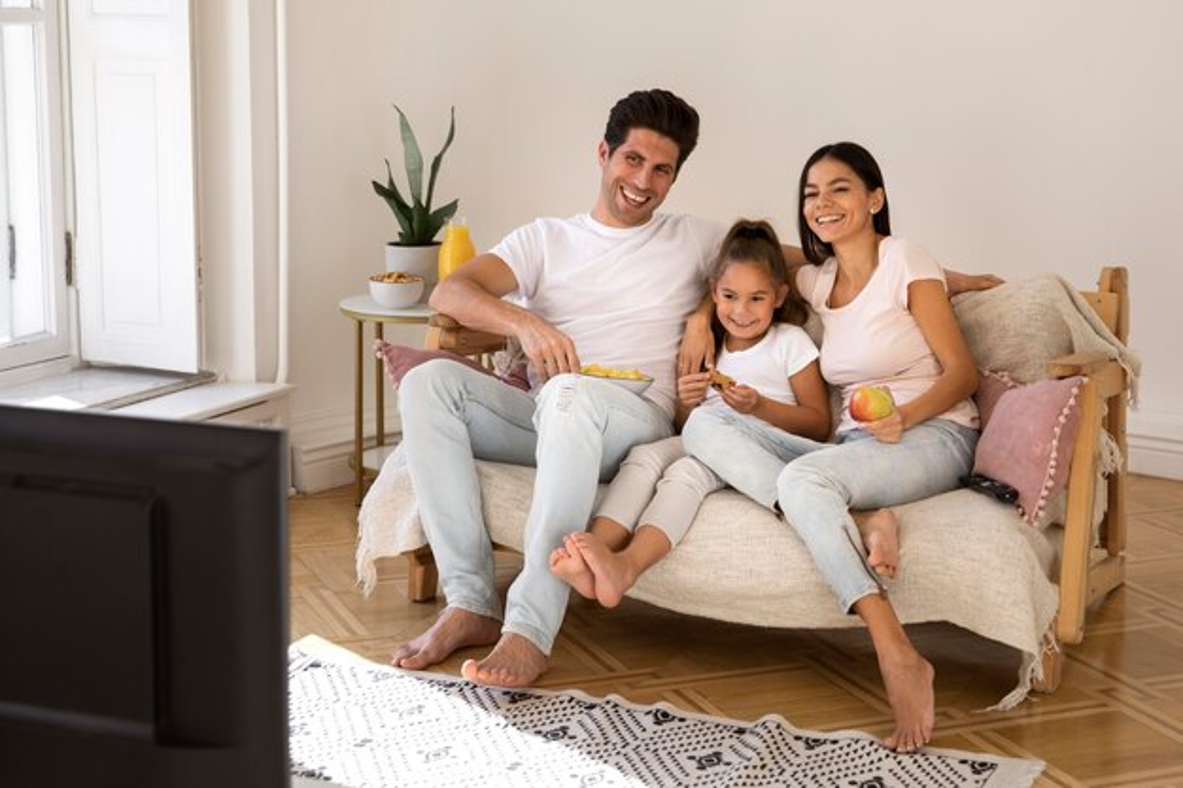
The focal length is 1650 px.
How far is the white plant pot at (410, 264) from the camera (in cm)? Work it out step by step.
Opposite edges: (384, 265), (438, 265)
Real size ~ 14.4 cm
Apparent size = 438 - 384 = 54 px
Depth = focal length * real size / apparent size = 1650 * 14.4 / 54 = 440.0 cm
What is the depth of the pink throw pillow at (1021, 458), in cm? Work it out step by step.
Opposite edges: (1055, 379), (1032, 525)
Real size ~ 27.9 cm
Apparent size = sqrt((1055 - 1032)**2 + (525 - 379)**2) = 148 px
Depth = focal length * real size / apparent size = 1650 * 27.9 / 148 = 311.0 cm
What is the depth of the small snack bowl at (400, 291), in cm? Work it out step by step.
Opposite edges: (368, 287), (425, 287)
Real size ~ 14.8 cm
Apparent size = 425 - 368 = 57 px
Depth = focal length * real size / apparent size = 1650 * 14.8 / 57 = 428.4 cm
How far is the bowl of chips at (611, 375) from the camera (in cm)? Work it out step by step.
Opposite edges: (582, 366), (648, 387)
Real size ~ 14.5 cm
Apparent size = sqrt((648 - 582)**2 + (387 - 366)**2) = 69 px
Depth = focal length * real size / apparent size = 1650 * 14.5 / 69 = 346.7 cm
